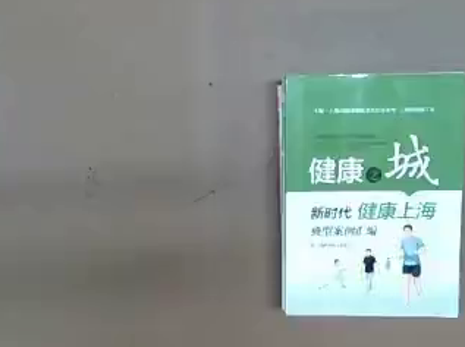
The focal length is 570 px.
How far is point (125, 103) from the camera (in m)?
0.59
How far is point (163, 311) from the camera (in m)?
0.62
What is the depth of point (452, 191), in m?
0.55
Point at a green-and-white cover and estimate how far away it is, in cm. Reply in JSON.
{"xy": [373, 157], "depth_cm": 55.0}
